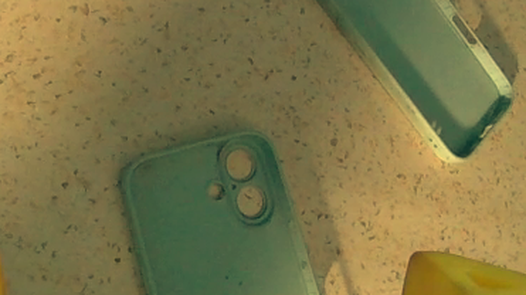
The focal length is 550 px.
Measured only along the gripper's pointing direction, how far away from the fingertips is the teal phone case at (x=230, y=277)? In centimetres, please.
10.9
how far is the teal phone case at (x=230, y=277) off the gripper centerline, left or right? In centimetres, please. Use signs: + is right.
1.3
